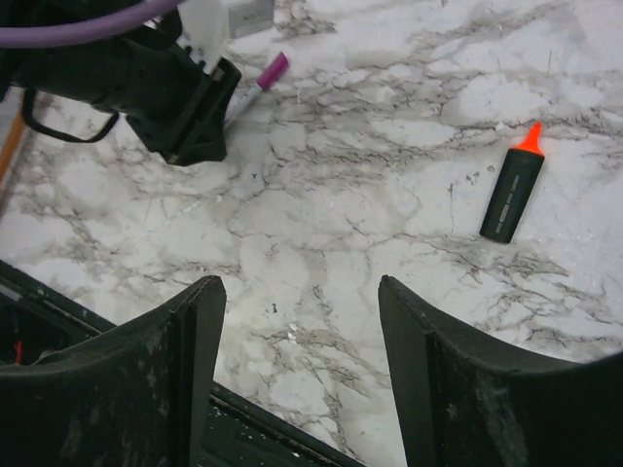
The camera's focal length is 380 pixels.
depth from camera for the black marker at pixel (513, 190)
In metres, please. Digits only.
0.298

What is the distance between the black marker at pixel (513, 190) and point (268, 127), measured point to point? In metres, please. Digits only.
0.242

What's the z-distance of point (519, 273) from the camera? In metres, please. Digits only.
0.302

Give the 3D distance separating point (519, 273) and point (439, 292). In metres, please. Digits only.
0.063

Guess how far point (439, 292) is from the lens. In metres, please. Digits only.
0.321

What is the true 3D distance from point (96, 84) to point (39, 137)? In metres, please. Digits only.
0.374

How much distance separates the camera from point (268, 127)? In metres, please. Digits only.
0.400

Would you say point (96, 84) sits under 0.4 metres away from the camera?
yes

